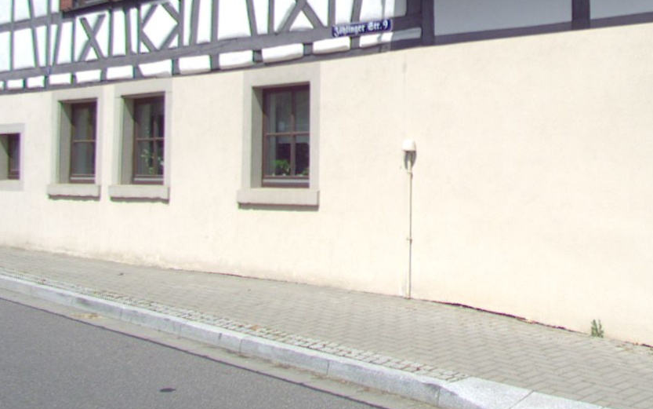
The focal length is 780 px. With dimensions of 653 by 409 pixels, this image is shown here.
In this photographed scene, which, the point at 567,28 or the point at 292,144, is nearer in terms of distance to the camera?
the point at 567,28

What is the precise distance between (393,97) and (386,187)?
90cm

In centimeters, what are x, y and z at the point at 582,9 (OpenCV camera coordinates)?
(225, -167, 658)

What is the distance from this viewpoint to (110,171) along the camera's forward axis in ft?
38.1

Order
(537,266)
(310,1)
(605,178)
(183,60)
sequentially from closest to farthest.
(605,178) → (537,266) → (310,1) → (183,60)

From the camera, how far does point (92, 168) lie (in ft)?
40.9

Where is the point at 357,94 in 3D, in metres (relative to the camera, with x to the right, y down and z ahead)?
(0.34, -1.14, 8.33)

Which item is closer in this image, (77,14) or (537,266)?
(537,266)

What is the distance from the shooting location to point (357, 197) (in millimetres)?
8330

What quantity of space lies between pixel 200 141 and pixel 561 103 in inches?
202

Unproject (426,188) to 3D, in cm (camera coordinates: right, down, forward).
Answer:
(99, -15, 770)

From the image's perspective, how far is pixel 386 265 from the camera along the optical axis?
807 centimetres

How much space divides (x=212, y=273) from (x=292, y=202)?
5.32 ft

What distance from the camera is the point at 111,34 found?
11.9 meters

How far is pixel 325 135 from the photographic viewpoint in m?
8.67

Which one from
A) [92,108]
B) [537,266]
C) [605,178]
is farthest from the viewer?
[92,108]

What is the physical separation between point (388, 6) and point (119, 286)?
4.26 meters

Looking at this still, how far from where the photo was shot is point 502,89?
7.01 metres

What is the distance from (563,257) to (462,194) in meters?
1.19

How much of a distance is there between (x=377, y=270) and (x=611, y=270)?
2594 millimetres

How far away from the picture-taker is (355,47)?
856cm

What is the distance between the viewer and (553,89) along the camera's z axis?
6.63m

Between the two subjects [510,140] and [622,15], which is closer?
[622,15]
